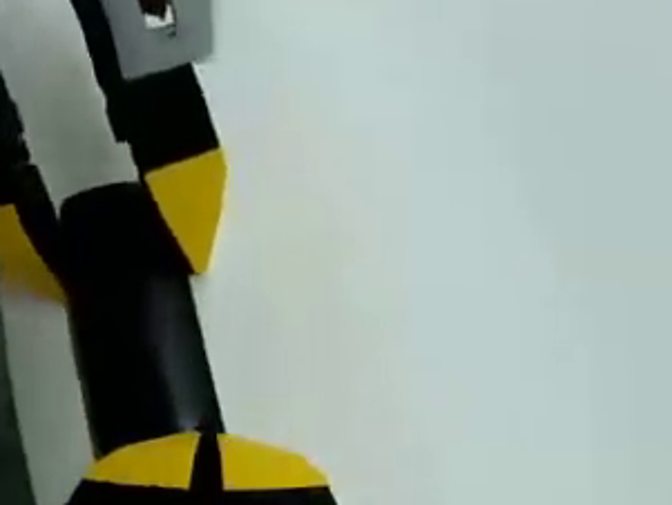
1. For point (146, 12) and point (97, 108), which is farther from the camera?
Farther: point (97, 108)
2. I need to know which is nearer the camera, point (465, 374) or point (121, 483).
Point (121, 483) is closer to the camera.
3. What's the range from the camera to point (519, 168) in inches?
The depth is 7.0 in.
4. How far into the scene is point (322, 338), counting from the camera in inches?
5.9 in.
